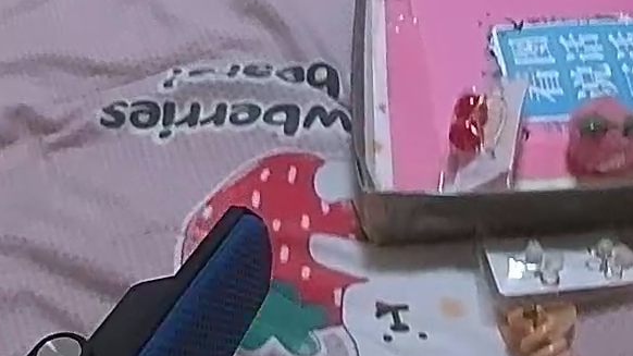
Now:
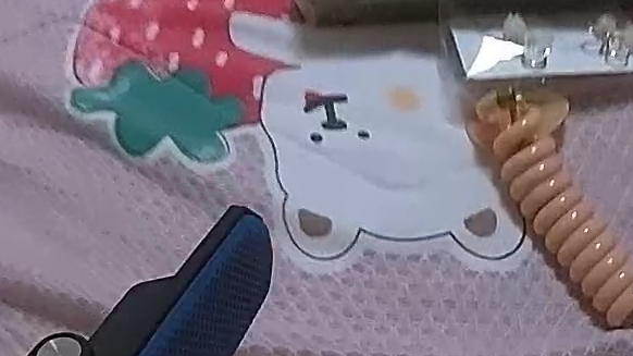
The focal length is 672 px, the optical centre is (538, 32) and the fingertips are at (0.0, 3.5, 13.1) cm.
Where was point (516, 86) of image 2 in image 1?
[536, 300]
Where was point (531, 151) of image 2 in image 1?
[549, 349]
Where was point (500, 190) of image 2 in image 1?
out of view
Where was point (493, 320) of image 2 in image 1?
out of view
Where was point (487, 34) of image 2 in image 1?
[513, 257]
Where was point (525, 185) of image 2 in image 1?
out of view
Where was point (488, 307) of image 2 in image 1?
out of view
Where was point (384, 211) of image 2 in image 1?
out of view
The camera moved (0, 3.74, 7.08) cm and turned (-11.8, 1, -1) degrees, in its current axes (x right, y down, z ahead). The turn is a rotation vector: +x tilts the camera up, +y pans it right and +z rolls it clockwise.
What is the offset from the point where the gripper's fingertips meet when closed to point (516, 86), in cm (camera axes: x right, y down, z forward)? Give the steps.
Match in image 1: (536, 300)
Lens distortion: too large to triangulate
Depth ≈ 20.8 cm
Right of the camera = (x - centre x) · depth / focal length = (516 - 538) · 20.8 / 672 = -0.7 cm
Down from the camera = (y - centre y) · depth / focal length = (86 - 32) · 20.8 / 672 = 1.7 cm
From the fingertips = (right, down, depth) - fingertips = (-0.7, 1.7, 20.8) - (0.0, 3.5, 13.1) = (-0.7, -1.8, 7.7) cm
Is that point where the fingertips would close? no
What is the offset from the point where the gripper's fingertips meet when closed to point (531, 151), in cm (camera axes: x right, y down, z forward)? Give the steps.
Match in image 1: (549, 349)
Lens distortion: too large to triangulate
Depth ≈ 18.9 cm
Right of the camera = (x - centre x) · depth / focal length = (531 - 538) · 18.9 / 672 = -0.2 cm
Down from the camera = (y - centre y) · depth / focal length = (151 - 32) · 18.9 / 672 = 3.3 cm
From the fingertips = (right, down, depth) - fingertips = (-0.2, 3.3, 18.9) - (0.0, 3.5, 13.1) = (-0.2, -0.2, 5.8) cm
Is that point where the fingertips would close? no
